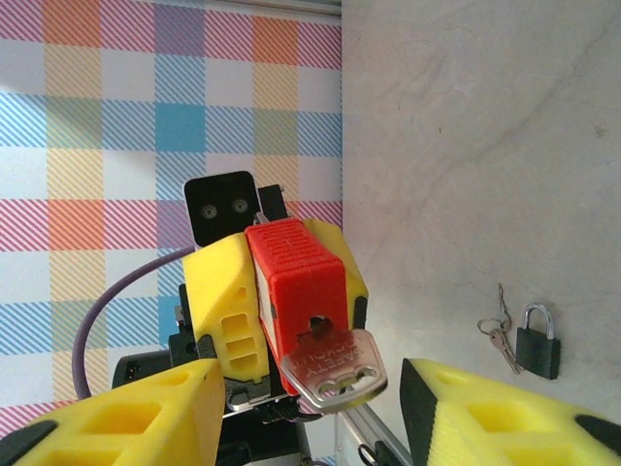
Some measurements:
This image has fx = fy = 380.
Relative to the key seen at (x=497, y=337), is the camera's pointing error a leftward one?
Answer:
yes
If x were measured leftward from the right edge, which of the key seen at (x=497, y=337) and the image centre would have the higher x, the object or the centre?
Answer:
the centre
